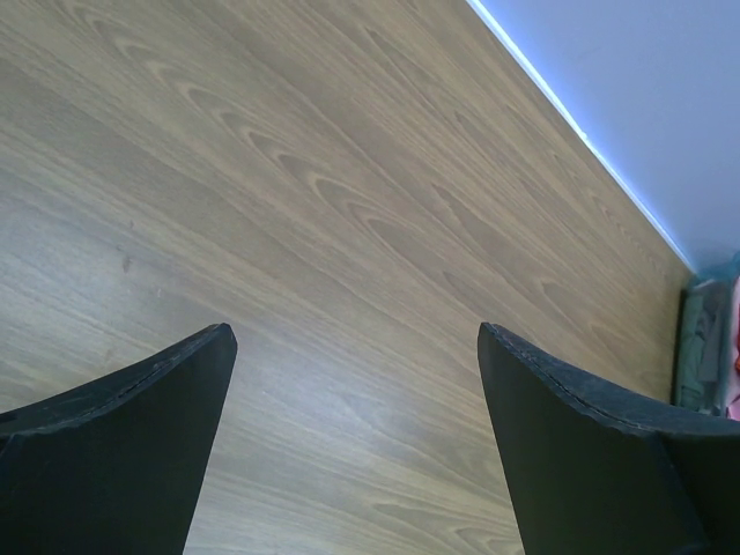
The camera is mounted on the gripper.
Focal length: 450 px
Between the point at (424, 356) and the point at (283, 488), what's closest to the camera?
the point at (283, 488)

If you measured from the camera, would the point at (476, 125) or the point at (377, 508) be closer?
the point at (377, 508)

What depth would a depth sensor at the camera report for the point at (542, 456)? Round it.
10 centimetres

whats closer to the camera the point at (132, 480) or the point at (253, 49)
the point at (132, 480)

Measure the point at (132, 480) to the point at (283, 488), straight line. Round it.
26 centimetres

